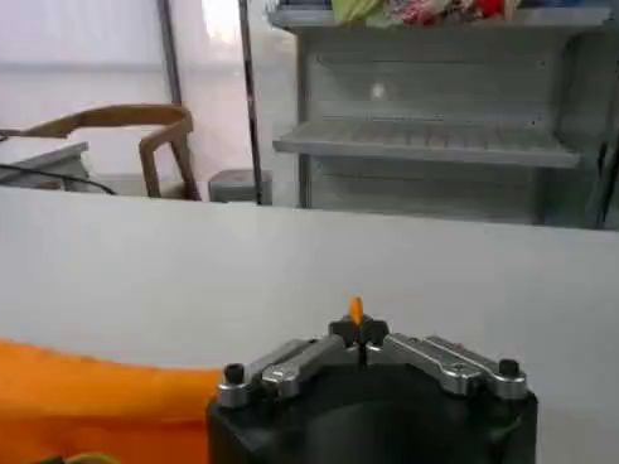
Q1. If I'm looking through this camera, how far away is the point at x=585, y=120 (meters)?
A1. That's 1.121m.

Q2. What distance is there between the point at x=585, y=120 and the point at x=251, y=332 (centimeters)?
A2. It's about 119.7cm.

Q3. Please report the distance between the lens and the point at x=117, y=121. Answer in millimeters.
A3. Maybe 1905mm.

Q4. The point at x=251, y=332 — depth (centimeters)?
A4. It's roughly 36.6cm from the lens.

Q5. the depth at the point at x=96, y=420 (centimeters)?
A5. The depth is 27.4cm.

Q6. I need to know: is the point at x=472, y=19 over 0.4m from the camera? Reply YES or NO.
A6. YES

